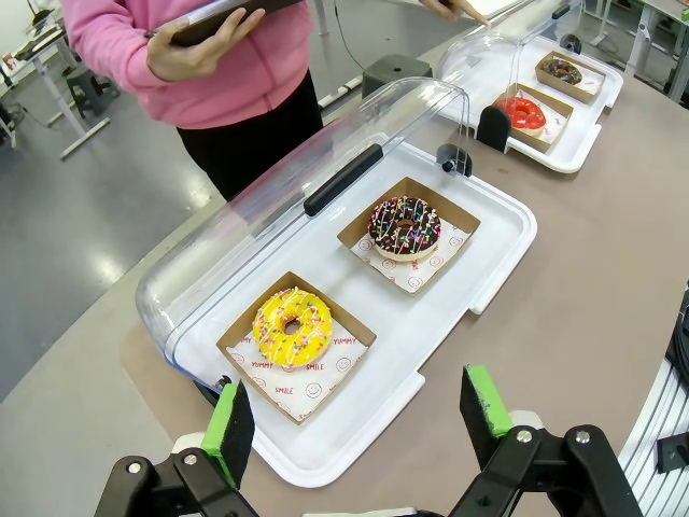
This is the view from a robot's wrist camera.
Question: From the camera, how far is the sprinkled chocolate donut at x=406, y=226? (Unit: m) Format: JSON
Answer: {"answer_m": 0.485}

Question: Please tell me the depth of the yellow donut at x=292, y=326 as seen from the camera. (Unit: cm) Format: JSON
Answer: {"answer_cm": 44.7}

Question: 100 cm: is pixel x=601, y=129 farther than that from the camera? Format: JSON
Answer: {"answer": false}

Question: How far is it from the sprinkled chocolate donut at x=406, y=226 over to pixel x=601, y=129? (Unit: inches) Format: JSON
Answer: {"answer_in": 19.1}

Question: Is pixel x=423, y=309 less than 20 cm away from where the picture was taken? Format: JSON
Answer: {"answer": false}

